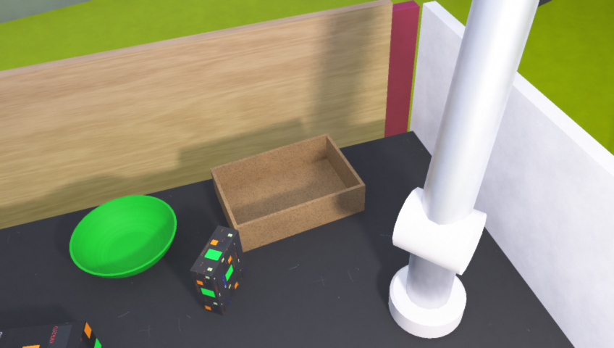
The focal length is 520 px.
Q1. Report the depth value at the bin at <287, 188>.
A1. About 32.0 inches.

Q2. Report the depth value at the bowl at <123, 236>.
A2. About 29.7 inches.

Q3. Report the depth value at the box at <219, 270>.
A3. About 24.2 inches.

